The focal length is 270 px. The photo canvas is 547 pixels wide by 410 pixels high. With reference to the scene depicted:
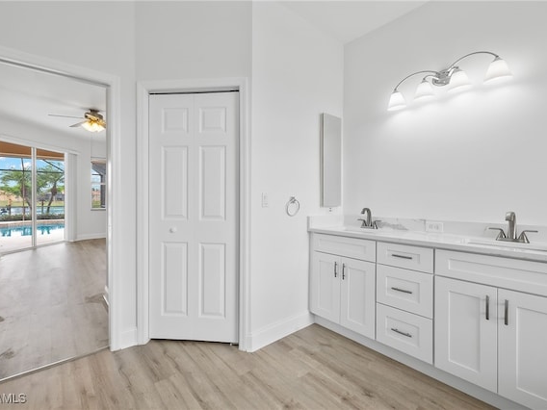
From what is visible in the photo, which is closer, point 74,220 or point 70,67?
point 70,67

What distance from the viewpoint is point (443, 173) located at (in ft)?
7.33

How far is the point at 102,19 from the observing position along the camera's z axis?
200 cm

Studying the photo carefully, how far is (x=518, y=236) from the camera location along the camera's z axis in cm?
183

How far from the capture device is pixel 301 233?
99.1 inches

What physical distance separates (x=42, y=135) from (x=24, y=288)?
152 centimetres

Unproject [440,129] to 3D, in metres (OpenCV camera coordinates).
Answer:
(1.36, -0.62, 2.25)

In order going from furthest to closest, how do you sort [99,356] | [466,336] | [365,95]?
[365,95]
[99,356]
[466,336]

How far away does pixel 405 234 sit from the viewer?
216 cm

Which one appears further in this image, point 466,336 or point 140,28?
point 140,28

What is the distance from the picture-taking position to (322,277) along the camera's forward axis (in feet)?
8.10

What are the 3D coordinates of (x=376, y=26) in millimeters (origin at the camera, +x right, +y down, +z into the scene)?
(976, -1707, 2628)

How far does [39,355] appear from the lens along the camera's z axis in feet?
6.36

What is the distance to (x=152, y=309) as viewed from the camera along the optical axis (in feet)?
7.27

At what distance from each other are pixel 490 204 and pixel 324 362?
1.65 m

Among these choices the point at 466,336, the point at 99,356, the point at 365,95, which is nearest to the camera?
the point at 466,336

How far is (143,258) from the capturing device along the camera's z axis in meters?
2.15

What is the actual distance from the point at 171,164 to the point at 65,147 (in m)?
1.39

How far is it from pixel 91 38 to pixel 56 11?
0.22m

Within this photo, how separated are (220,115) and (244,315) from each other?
159cm

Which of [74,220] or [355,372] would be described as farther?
[74,220]

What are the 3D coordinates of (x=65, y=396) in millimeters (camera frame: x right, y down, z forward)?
(-1224, 1120, 1573)

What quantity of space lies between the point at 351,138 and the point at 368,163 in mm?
329
